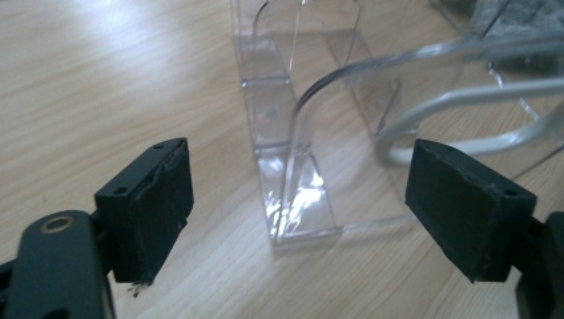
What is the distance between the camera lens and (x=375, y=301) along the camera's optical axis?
174mm

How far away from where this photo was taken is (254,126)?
9.64 inches

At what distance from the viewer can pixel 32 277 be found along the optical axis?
5.3 centimetres

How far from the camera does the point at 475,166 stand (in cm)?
7.8

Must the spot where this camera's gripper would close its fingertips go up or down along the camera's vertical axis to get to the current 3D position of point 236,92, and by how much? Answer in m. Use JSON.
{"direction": "up", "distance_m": 0.068}

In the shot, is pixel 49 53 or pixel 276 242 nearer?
pixel 276 242

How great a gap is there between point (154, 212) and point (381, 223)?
165 millimetres

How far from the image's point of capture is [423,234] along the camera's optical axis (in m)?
0.199

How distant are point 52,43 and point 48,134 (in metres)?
0.128

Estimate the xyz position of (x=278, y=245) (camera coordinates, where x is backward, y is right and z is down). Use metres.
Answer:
(-0.190, -0.001, 0.057)

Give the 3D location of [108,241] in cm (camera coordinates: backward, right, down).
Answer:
(-6.9, -4.2, 2.0)

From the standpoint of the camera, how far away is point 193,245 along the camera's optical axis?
187 mm

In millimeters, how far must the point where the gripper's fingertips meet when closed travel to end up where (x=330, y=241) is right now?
97

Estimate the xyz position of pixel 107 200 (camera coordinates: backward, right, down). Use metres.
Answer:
(-0.067, -0.041, 0.010)

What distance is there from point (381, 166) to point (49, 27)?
36.8 cm

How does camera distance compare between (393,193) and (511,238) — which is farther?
(393,193)

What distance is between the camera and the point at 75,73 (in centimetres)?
27.0

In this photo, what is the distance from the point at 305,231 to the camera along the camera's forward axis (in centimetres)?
19.6

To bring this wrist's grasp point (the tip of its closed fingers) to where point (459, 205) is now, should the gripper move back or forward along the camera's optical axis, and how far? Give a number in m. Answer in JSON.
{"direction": "back", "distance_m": 0.039}

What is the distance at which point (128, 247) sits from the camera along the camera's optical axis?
7.0 centimetres

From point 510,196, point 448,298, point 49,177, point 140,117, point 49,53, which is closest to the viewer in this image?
point 510,196

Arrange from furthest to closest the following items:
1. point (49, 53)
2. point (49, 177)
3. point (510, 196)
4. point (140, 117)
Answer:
point (49, 53) → point (140, 117) → point (49, 177) → point (510, 196)

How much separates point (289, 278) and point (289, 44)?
238mm

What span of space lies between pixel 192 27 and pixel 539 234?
13.48 inches

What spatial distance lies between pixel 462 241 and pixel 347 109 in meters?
0.200

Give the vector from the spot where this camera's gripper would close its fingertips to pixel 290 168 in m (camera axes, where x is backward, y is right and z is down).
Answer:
(-0.110, -0.003, 0.000)
